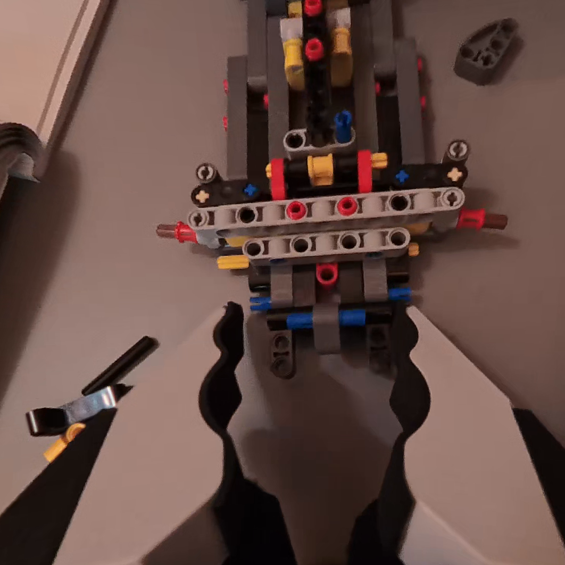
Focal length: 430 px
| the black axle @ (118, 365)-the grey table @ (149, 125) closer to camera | The black axle. |
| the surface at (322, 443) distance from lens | 6 inches. |
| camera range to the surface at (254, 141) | 7 inches. |
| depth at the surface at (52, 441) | 6 inches. |
